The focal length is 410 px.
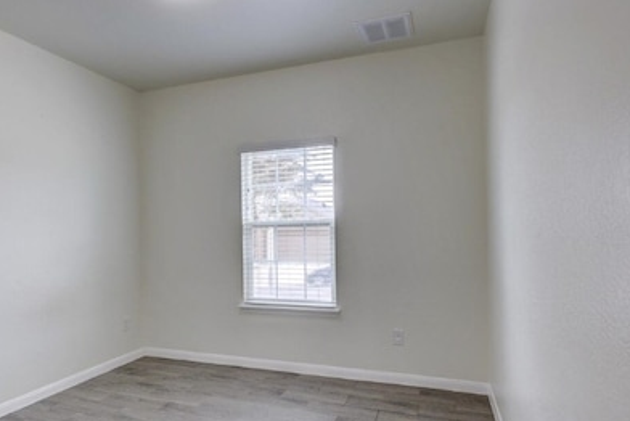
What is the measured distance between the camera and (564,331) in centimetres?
129

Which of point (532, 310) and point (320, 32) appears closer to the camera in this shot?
point (532, 310)

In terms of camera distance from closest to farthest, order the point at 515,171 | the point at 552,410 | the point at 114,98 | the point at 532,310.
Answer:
the point at 552,410 → the point at 532,310 → the point at 515,171 → the point at 114,98

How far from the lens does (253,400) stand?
9.74ft

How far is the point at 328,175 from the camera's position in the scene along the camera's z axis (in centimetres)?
360

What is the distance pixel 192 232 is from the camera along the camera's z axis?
3.95 meters

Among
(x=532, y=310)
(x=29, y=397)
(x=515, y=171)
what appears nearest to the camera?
(x=532, y=310)

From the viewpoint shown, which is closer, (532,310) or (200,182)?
(532,310)

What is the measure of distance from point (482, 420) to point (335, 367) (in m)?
1.20

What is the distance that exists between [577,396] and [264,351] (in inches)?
114

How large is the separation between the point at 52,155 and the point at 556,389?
3.59 metres

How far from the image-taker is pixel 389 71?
3.49 meters

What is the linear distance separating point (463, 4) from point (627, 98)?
90.1 inches

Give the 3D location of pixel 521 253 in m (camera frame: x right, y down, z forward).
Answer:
(0.93, 0.20, 1.96)

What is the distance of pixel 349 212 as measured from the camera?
353cm

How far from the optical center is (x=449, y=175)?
10.9 ft

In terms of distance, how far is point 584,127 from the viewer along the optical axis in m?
1.14

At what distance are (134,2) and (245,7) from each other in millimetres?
697

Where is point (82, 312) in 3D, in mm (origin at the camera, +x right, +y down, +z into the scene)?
(-2044, 898, 3409)

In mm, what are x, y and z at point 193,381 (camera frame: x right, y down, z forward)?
(-1039, 1454, 3340)

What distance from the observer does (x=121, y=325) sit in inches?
150

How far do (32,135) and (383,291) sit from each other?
302cm

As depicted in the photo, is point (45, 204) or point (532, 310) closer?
point (532, 310)
